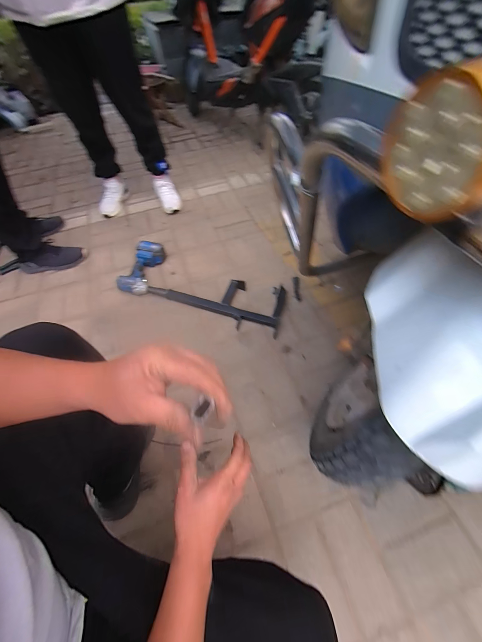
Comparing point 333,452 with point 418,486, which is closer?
point 333,452

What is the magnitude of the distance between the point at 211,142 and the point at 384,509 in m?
2.083

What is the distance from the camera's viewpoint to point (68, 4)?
0.675m

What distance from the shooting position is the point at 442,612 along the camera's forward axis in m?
0.556

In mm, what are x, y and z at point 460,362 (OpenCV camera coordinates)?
(230, 40, 279)

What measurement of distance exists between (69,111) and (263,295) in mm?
1163

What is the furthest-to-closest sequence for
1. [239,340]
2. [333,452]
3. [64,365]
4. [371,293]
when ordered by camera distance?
[239,340] > [333,452] > [371,293] > [64,365]

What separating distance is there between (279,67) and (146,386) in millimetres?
1834

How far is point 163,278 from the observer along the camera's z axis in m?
1.027

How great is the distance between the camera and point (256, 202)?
1303 millimetres

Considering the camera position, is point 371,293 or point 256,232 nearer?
point 371,293

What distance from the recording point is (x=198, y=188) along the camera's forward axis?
1.388 metres

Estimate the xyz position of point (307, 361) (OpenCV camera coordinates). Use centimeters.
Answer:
(21.3, 11.9, 83.8)

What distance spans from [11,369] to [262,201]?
4.258 feet

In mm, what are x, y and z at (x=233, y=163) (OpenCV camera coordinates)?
(-49, -998, 1521)

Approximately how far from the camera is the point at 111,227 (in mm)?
1231

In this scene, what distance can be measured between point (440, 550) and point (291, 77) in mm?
1999

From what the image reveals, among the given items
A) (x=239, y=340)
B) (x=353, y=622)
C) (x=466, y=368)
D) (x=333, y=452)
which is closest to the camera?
(x=466, y=368)

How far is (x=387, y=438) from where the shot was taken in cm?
37.3

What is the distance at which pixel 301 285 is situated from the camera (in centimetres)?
97.8

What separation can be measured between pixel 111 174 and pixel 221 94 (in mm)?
938

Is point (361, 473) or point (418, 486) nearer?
point (361, 473)

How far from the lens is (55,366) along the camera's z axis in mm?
248
